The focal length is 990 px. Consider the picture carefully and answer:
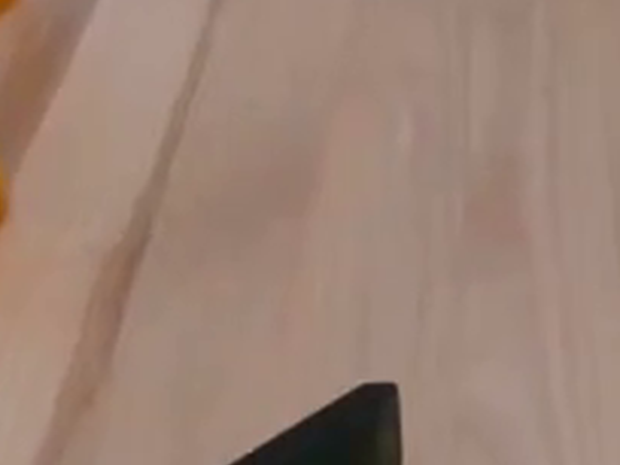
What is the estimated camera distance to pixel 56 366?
285 millimetres

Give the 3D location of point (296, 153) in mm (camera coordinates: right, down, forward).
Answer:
(-3, -26, 330)

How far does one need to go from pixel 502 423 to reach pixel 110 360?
107mm

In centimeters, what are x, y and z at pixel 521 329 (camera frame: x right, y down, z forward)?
(5.9, 2.7, 27.1)

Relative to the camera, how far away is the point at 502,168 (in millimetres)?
314

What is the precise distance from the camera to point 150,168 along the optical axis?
33.4 centimetres

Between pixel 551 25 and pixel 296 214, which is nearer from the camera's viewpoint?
pixel 296 214

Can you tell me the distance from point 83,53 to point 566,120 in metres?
0.174

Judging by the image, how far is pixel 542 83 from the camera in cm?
34.0

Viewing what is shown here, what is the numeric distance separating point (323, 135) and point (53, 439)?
0.415 ft

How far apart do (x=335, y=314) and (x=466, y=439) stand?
0.055 meters

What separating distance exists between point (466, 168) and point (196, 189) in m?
0.085

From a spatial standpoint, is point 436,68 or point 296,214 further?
point 436,68

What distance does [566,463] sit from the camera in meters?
0.241

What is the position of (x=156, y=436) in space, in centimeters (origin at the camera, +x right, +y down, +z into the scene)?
(-3.7, 5.2, 26.5)

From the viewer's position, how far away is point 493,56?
35.3 cm

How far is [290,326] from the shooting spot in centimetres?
28.3

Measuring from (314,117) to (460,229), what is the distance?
0.071m

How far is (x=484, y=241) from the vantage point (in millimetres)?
294

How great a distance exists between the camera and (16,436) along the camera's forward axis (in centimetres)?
27.2
